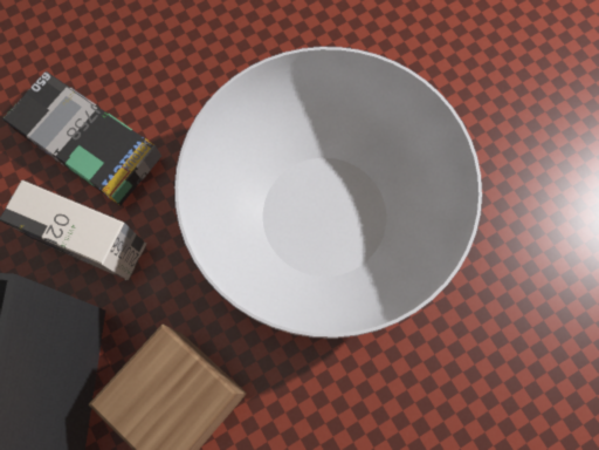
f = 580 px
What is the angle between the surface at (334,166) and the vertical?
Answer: 90°
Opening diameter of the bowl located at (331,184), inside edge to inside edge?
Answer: 156 millimetres
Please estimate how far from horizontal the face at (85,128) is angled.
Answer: 0°
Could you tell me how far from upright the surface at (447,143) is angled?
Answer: 15°
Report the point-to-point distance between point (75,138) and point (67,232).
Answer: 76 millimetres
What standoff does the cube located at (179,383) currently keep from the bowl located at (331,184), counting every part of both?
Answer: 31 millimetres
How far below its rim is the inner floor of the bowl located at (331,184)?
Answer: 61 millimetres
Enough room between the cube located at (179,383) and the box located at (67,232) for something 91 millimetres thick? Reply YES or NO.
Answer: NO
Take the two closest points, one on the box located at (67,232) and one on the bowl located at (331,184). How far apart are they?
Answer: 34 millimetres
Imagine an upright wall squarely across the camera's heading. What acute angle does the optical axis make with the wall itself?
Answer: 16°
